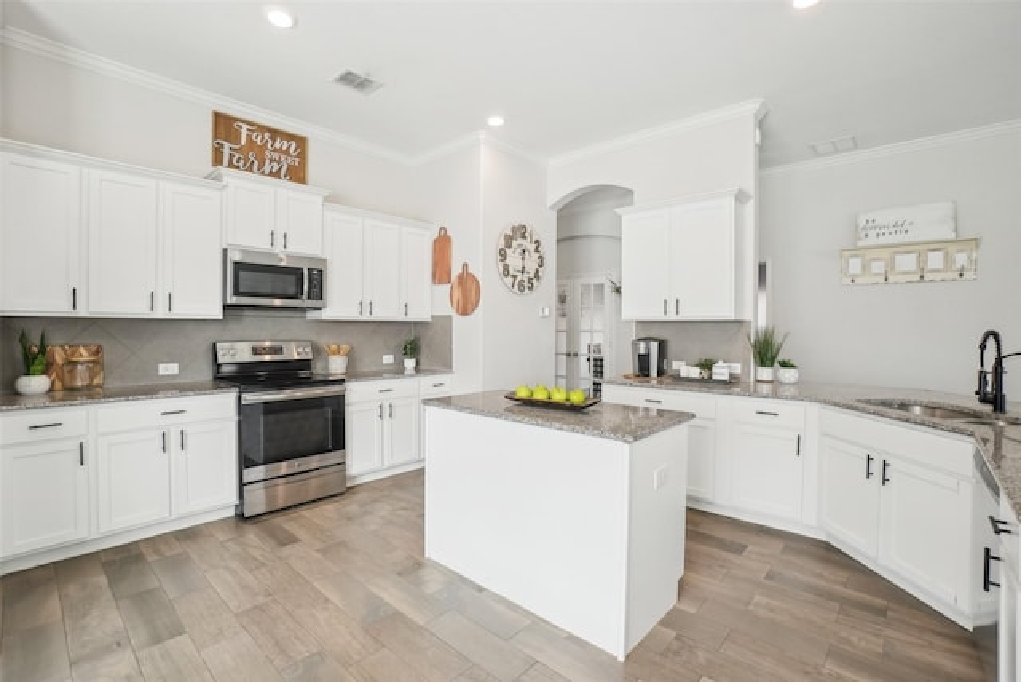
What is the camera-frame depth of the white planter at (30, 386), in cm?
281.1
